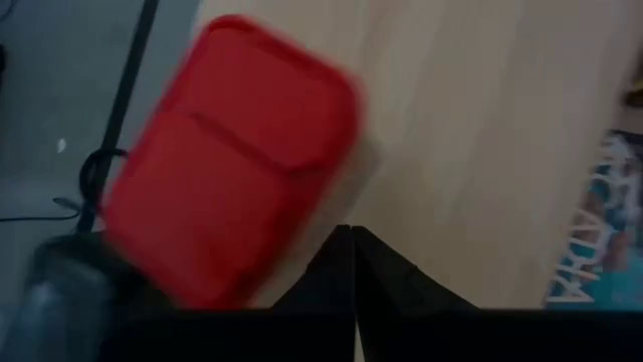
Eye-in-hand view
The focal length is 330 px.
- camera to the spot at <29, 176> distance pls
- around 54.8 inches
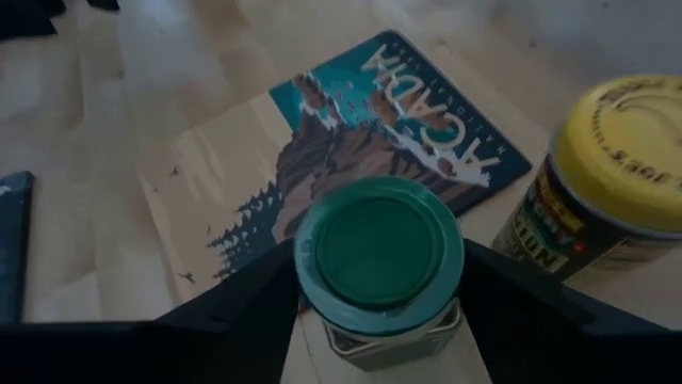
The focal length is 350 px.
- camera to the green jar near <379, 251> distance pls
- around 3.5 inches
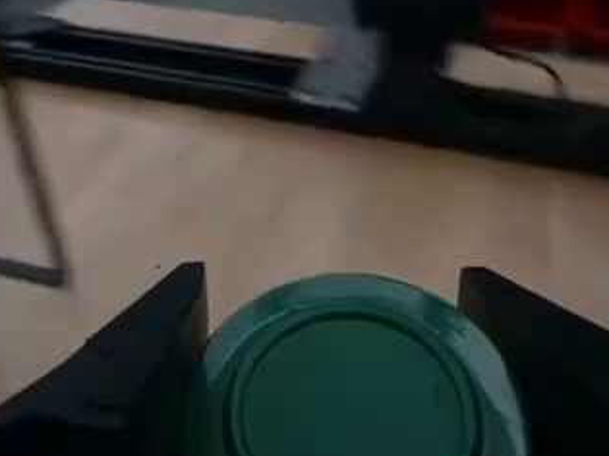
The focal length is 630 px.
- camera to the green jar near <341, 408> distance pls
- around 3.0 inches
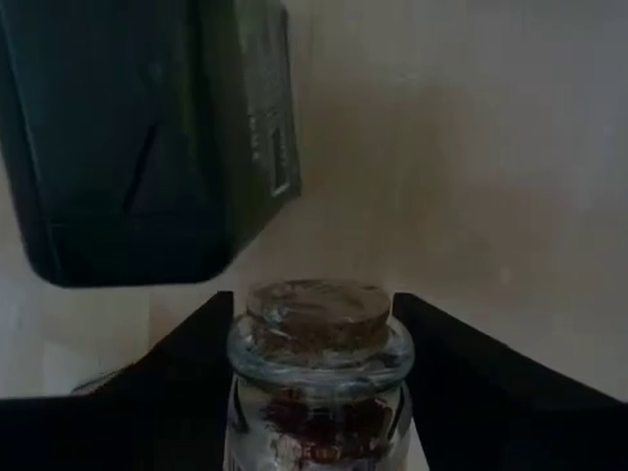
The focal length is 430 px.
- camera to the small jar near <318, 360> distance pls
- around 2.8 inches
